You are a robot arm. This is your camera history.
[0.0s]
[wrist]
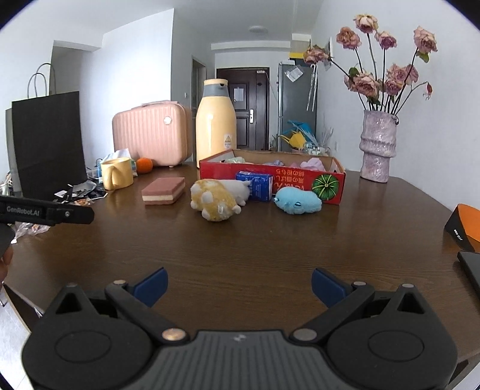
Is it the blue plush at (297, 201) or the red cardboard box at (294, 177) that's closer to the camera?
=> the blue plush
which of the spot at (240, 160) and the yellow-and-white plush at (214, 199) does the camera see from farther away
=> the spot at (240, 160)
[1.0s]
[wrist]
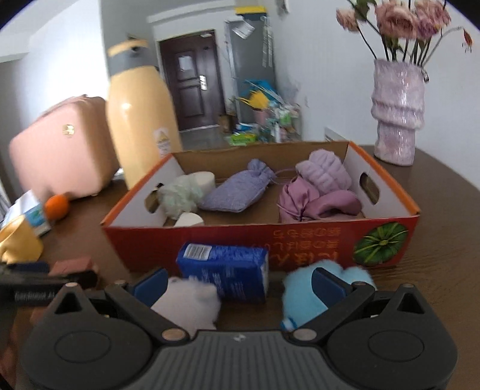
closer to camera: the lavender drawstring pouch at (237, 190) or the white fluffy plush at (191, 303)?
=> the white fluffy plush
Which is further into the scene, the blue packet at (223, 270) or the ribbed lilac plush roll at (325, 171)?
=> the ribbed lilac plush roll
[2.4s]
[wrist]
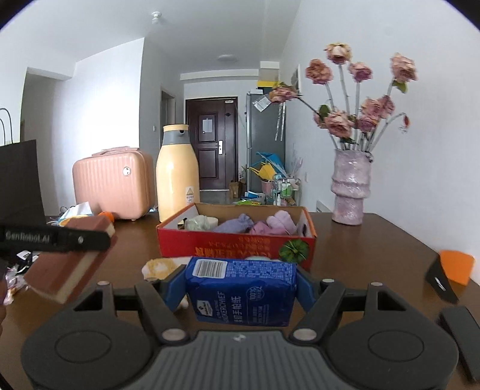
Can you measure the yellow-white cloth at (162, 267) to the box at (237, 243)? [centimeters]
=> 15.8 centimeters
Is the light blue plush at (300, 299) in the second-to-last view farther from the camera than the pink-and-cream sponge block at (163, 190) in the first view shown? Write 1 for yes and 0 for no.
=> 0
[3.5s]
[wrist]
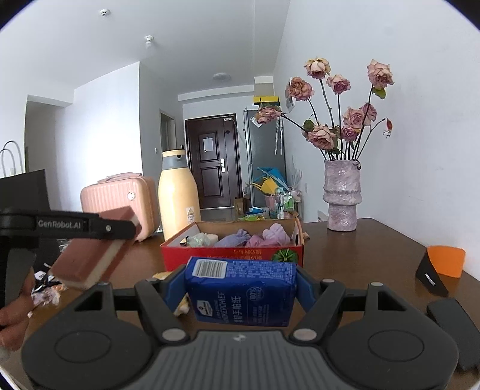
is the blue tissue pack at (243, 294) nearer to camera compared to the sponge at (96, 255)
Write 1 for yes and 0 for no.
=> 1
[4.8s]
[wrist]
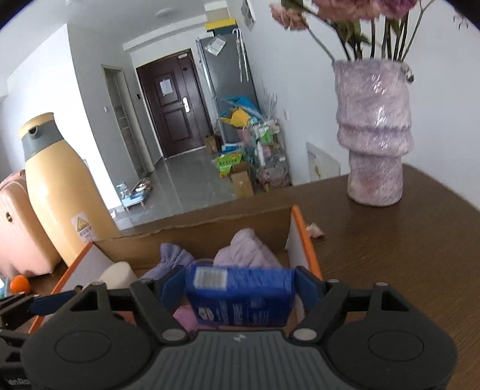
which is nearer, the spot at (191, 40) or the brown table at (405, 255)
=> the brown table at (405, 255)
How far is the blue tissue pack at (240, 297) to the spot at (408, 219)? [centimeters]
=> 31.7 centimeters
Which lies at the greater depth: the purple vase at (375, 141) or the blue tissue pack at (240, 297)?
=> the purple vase
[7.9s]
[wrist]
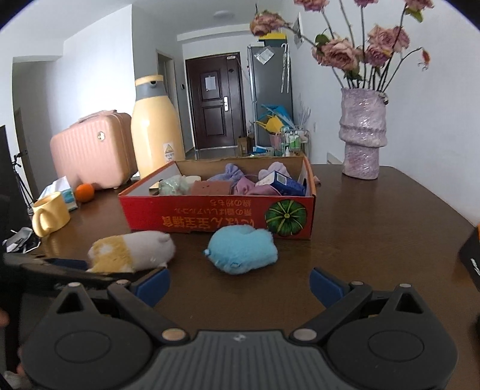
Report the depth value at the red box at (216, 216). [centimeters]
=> 33.2 centimeters
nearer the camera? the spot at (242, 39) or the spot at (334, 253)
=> the spot at (334, 253)
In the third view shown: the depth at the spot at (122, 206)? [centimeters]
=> 69.0 centimeters
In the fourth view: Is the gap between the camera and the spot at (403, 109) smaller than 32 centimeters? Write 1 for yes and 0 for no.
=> 0
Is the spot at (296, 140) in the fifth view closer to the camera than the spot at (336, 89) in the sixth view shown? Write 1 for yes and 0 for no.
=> 0
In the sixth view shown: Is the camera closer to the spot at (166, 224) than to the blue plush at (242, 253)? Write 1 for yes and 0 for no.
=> 0
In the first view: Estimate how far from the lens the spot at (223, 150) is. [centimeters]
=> 71.4 centimeters
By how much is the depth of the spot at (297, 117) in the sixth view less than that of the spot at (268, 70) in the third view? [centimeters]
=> 80.6 centimeters
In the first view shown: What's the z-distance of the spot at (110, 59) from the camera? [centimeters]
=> 242.8 centimeters
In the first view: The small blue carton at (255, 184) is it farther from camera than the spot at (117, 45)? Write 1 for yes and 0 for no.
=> 0
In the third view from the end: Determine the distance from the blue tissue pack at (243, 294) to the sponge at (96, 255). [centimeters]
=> 14.2 centimeters
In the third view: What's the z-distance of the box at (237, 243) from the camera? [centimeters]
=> 43.3 centimeters
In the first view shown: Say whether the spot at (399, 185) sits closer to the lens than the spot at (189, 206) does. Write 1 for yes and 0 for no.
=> 0
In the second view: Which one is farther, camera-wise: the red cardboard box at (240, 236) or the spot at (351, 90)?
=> the spot at (351, 90)
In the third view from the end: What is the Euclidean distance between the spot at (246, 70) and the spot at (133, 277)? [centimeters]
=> 399.9 centimeters
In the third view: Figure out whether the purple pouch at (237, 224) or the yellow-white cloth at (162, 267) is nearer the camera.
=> the yellow-white cloth
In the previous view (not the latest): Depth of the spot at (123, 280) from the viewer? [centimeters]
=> 27.9 centimeters
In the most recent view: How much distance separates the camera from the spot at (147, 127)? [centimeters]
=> 51.2 centimeters
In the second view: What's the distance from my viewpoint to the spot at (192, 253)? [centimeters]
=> 18.6 centimeters
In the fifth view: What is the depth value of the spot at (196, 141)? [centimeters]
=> 439.3 centimeters
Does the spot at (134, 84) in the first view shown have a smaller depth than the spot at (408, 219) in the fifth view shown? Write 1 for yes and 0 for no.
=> 0
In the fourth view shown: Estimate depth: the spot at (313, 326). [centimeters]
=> 6.5 centimeters
